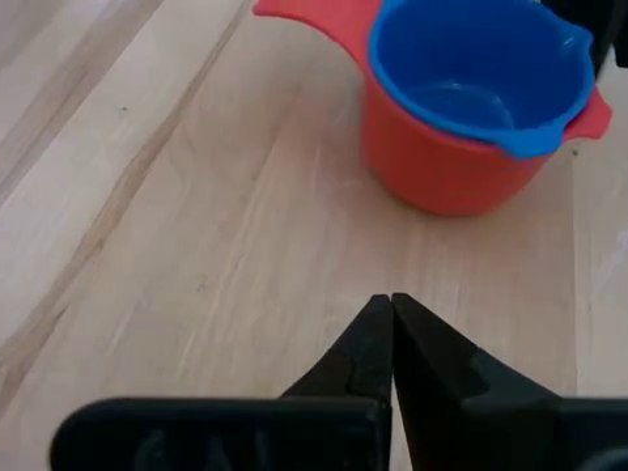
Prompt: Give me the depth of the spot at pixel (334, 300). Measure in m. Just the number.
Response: 0.164

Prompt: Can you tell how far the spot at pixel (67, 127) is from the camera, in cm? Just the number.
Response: 20.3

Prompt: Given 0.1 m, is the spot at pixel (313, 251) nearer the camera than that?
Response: no

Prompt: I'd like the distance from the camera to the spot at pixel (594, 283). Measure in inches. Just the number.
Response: 6.6

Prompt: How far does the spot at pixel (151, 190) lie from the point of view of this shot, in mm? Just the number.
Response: 187

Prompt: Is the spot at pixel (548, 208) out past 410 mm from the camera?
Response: no

